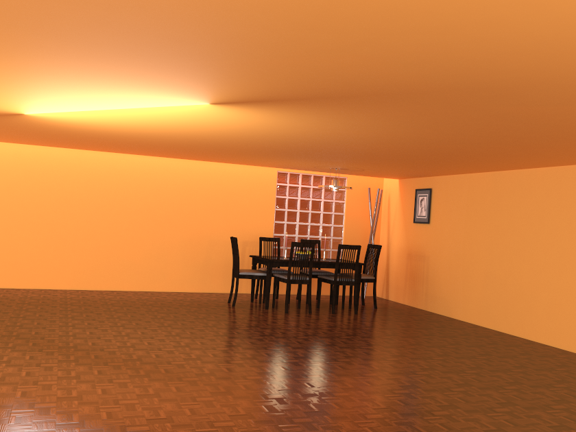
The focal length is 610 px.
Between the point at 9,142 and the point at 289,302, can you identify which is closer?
the point at 9,142

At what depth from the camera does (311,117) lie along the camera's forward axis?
401 cm

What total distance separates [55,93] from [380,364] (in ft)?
9.65

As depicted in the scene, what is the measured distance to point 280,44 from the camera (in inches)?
94.5

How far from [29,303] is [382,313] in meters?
3.95

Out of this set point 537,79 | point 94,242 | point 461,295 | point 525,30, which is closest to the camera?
point 525,30

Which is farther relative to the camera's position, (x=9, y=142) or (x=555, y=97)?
(x=9, y=142)

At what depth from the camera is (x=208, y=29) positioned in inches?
88.6

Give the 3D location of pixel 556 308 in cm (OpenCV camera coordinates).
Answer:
(253, 87, 579)

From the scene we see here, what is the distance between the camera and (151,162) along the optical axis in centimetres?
784

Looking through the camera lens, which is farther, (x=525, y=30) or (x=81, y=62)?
(x=81, y=62)

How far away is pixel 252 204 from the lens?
8.32m

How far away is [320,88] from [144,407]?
6.22ft

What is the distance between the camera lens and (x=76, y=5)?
2075 millimetres

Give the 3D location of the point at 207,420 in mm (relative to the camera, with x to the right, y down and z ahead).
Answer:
(-406, 1028, 3037)

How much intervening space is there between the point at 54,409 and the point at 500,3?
270 centimetres

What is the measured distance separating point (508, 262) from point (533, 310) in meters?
0.60

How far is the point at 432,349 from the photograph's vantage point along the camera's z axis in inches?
207

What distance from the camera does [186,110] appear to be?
4030 mm

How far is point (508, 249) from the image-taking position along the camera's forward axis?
645 centimetres

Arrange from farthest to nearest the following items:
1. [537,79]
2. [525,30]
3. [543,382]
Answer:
[543,382] → [537,79] → [525,30]

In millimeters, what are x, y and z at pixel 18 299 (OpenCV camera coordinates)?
(-2911, 899, 6479)

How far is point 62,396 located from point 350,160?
4.10 meters
